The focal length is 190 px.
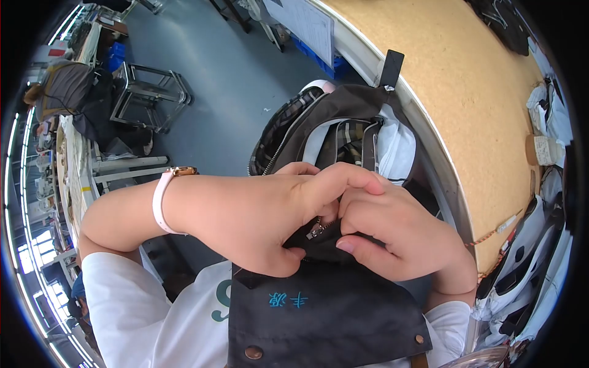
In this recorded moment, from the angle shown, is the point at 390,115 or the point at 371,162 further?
the point at 390,115

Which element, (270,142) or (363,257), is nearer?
(363,257)

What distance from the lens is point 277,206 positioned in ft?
0.37

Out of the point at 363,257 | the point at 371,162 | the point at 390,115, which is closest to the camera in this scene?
the point at 363,257

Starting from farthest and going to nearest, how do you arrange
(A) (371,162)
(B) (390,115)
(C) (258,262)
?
1. (B) (390,115)
2. (A) (371,162)
3. (C) (258,262)

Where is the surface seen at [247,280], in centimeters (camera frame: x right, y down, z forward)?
(-4.1, 9.0, 16.9)

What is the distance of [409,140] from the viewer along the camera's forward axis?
0.736 feet

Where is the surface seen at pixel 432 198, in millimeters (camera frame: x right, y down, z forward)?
(365, 25, 381)

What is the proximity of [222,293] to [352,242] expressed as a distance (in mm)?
136

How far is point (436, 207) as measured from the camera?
14.93 inches

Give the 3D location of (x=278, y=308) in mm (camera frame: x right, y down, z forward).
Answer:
(-10, 114, 154)

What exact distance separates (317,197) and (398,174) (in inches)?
6.13

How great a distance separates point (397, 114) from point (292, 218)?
0.23 meters

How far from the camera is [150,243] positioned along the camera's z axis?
4.675ft

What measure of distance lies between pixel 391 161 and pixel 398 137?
1.95 inches

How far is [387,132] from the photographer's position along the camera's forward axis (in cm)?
24.4

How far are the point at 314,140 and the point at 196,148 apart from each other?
1130 mm

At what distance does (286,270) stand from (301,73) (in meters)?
1.02

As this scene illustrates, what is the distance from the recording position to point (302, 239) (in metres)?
0.15

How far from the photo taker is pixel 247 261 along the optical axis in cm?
11.1

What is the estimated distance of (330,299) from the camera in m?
0.17

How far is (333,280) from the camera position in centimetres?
18.9
